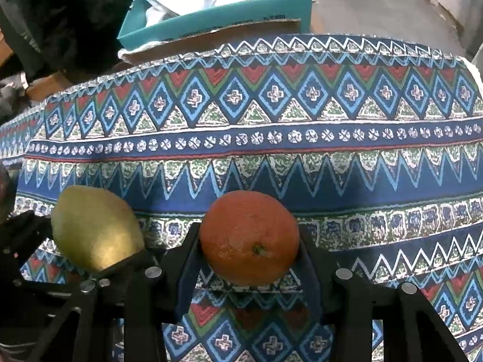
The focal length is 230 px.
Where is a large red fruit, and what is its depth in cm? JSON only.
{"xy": [248, 233], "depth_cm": 8.9}
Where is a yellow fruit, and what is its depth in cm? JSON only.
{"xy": [95, 226], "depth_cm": 12.5}
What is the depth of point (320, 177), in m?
0.17
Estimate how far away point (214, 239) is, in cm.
9.5
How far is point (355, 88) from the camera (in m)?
0.18
